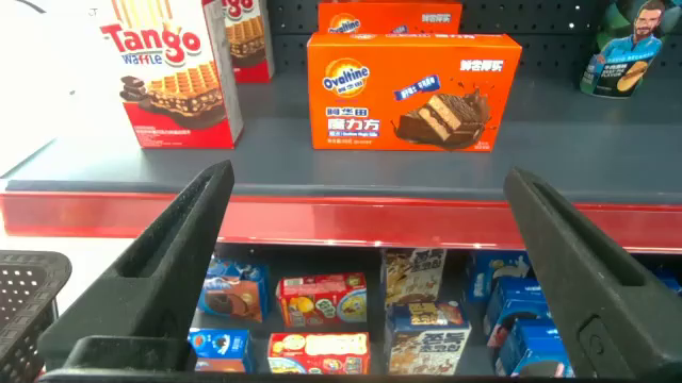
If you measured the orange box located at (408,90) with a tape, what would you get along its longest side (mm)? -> 166 mm
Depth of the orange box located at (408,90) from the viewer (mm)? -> 295 mm
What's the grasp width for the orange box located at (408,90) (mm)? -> 97 mm
